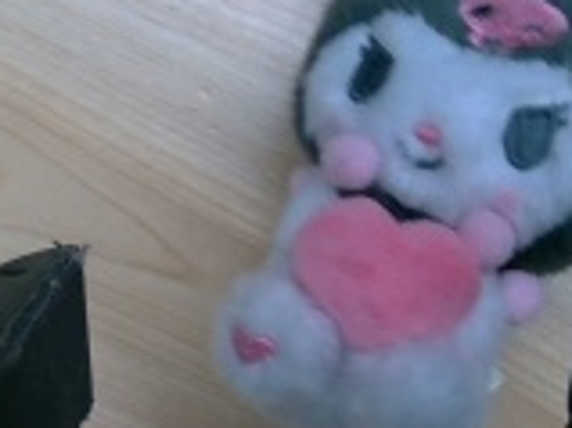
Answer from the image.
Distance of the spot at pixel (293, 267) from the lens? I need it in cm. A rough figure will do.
13 centimeters
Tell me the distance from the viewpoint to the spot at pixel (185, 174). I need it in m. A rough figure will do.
0.18 meters
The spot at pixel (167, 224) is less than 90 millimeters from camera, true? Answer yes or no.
no
